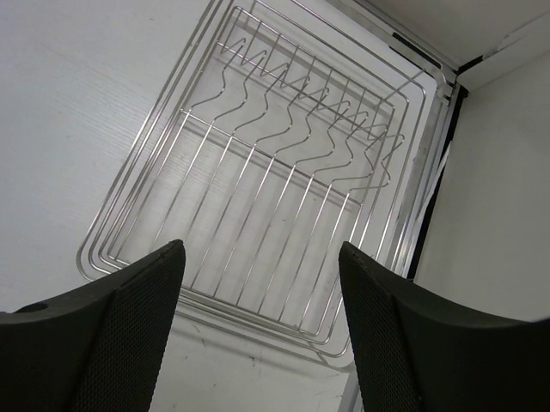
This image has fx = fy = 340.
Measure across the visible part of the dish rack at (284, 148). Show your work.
Actual size ~ 43.9 cm
Edges: (149, 116), (407, 237)
Apparent size = sqrt((407 - 149)**2 + (237 - 116)**2) = 285 px
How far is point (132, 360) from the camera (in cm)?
9.6
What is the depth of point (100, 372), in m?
0.078
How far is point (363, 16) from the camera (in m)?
0.546
